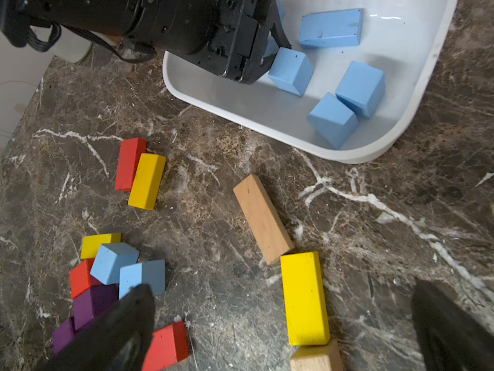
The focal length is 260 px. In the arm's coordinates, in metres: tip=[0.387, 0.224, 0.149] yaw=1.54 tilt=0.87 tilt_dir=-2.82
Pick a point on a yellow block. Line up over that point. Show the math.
Yellow block: at (308, 328)
Spot straight below the gripper: (346, 269)
Gap right in the image ≈ -0.029 m
Gap up in the image ≈ -0.039 m
Image right, in the arm's axes = (cos(yaw), sin(yaw)) = (cos(1.54), sin(1.54)) = (0.031, 1.000)
Image up, in the arm's axes = (-sin(yaw), cos(yaw)) = (-1.000, 0.031)
Move = gap right × image right + gap up × image up = -0.029 × (0.031, 1.000) + (-0.039) × (-1.000, 0.031) = (0.038, -0.030) m
Target = tip + move = (0.387, 0.224) + (0.038, -0.030) = (0.425, 0.194) m
Length of the move = √(0.038² + (-0.030)²) = 0.048 m
Lined up before moving (within 0.02 m)? 0.048 ≥ 0.02, so no
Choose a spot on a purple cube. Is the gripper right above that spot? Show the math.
Purple cube: at (98, 297)
Spot straight below the gripper: (346, 269)
Gap right in the image ≈ -0.258 m
Gap up in the image ≈ -0.035 m
Image right, in the arm's axes = (cos(yaw), sin(yaw)) = (cos(1.54), sin(1.54)) = (0.031, 1.000)
Image up, in the arm's axes = (-sin(yaw), cos(yaw)) = (-1.000, 0.031)
Move = gap right × image right + gap up × image up = -0.258 × (0.031, 1.000) + (-0.035) × (-1.000, 0.031) = (0.027, -0.259) m
Target = tip + move = (0.387, 0.224) + (0.027, -0.259) = (0.414, -0.035) m
Length of the move = √(0.027² + (-0.259)²) = 0.260 m
Lined up (within 0.02 m)? 0.260 ≥ 0.02, so no
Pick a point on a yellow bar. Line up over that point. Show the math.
Yellow bar: at (91, 242)
Spot straight below the gripper: (346, 269)
Gap right in the image ≈ -0.300 m
Gap up in the image ≈ 0.018 m
Image right, in the arm's axes = (cos(yaw), sin(yaw)) = (cos(1.54), sin(1.54)) = (0.031, 1.000)
Image up, in the arm's axes = (-sin(yaw), cos(yaw)) = (-1.000, 0.031)
Move = gap right × image right + gap up × image up = -0.300 × (0.031, 1.000) + 0.018 × (-1.000, 0.031) = (-0.027, -0.299) m
Target = tip + move = (0.387, 0.224) + (-0.027, -0.299) = (0.360, -0.075) m
Length of the move = √((-0.027)² + (-0.299)²) = 0.300 m
Lined up before moving (within 0.02 m)? 0.300 ≥ 0.02, so no
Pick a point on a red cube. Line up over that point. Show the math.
Red cube: at (169, 351)
Spot straight below the gripper: (346, 269)
Gap right in the image ≈ -0.161 m
Gap up in the image ≈ -0.069 m
Image right, in the arm's axes = (cos(yaw), sin(yaw)) = (cos(1.54), sin(1.54)) = (0.031, 1.000)
Image up, in the arm's axes = (-sin(yaw), cos(yaw)) = (-1.000, 0.031)
Move = gap right × image right + gap up × image up = -0.161 × (0.031, 1.000) + (-0.069) × (-1.000, 0.031) = (0.064, -0.163) m
Target = tip + move = (0.387, 0.224) + (0.064, -0.163) = (0.451, 0.061) m
Length of the move = √(0.064² + (-0.163)²) = 0.175 m
Lined up before moving (within 0.02 m)? 0.175 ≥ 0.02, so no
